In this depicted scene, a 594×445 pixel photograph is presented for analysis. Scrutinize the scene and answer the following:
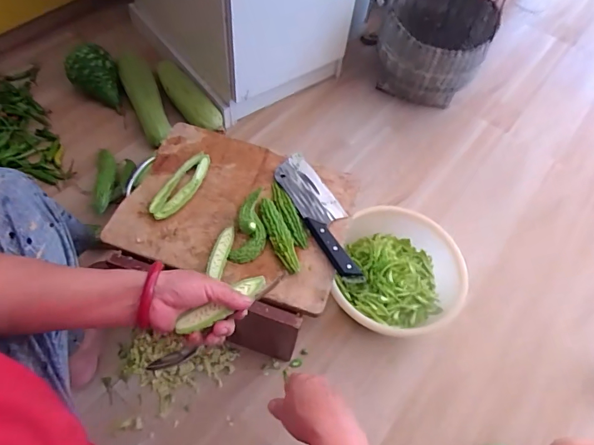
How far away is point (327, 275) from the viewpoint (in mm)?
699

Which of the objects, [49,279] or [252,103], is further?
[252,103]

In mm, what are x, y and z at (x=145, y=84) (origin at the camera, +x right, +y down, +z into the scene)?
(-404, -368, 1125)

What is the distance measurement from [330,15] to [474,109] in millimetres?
510

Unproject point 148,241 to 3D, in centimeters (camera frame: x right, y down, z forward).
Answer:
(-24.8, 3.2, 70.2)

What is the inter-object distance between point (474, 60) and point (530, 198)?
392mm

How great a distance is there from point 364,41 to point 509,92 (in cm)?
48.6

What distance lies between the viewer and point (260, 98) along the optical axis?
3.664 ft

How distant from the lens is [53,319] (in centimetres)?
42.7

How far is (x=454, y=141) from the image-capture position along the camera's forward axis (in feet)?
3.858

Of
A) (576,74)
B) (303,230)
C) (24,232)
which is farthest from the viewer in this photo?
(576,74)

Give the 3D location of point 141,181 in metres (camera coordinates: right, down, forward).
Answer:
(-0.281, -0.074, 0.760)

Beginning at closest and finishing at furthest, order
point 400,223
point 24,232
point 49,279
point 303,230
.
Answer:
1. point 49,279
2. point 24,232
3. point 303,230
4. point 400,223

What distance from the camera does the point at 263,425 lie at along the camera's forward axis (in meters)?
0.784

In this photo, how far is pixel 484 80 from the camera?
1336mm

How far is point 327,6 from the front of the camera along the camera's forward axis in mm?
1185

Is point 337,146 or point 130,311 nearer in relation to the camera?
point 130,311

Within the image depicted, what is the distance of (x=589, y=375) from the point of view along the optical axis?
858 millimetres

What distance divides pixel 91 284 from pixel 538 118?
1.330 m

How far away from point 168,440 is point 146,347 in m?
0.175

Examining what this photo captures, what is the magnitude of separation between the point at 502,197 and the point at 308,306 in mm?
707

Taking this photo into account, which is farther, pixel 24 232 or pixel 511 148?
pixel 511 148

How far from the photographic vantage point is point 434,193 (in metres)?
1.088
